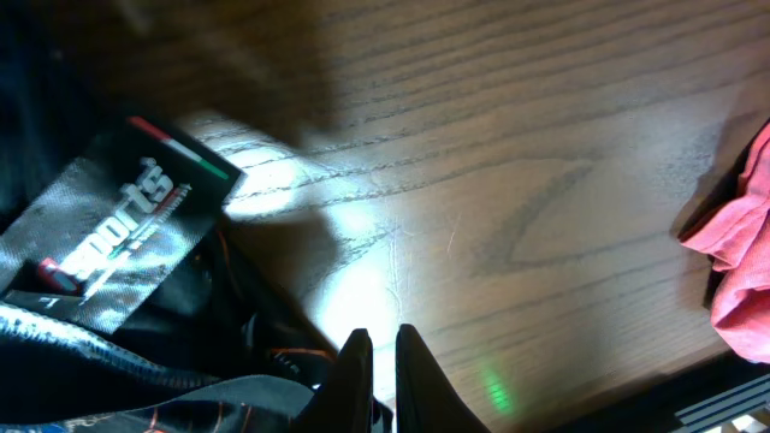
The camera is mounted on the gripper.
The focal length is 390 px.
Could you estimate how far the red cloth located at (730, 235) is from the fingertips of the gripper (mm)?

Distance is 189 mm.

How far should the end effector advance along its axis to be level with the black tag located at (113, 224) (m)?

Looks like 0.022 m.

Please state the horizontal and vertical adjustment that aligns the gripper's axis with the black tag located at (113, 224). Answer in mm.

You'd move 72 mm left and 25 mm up.

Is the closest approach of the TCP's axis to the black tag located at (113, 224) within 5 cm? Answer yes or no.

no

